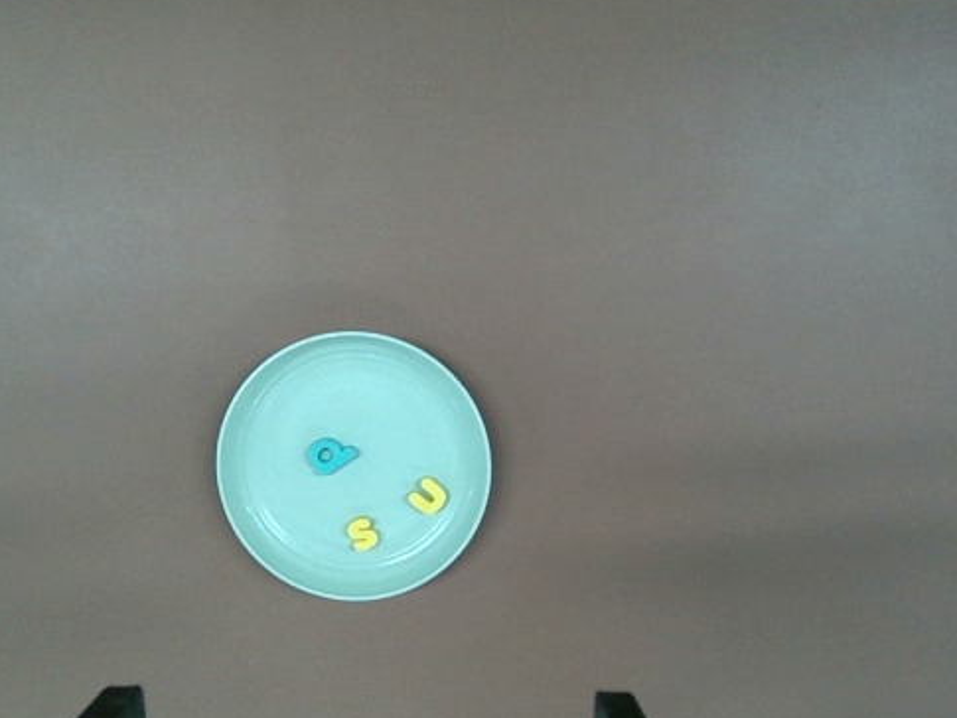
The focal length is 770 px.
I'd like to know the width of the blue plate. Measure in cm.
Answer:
19.9
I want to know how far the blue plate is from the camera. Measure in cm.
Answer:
56.9
